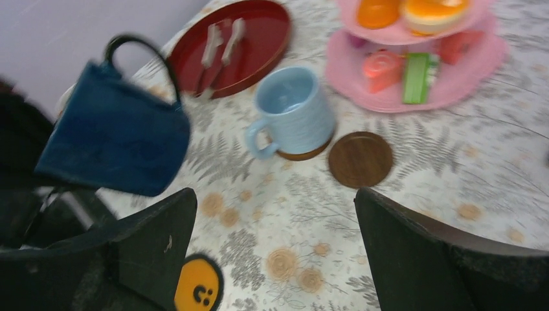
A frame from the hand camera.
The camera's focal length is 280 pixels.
### Should the robot move its gripper left or right to line up with the light-blue cup seen at [298, 116]?
right

### Are the fingers to the right of the brown saucer seen at [360, 153]? Yes or no?
no

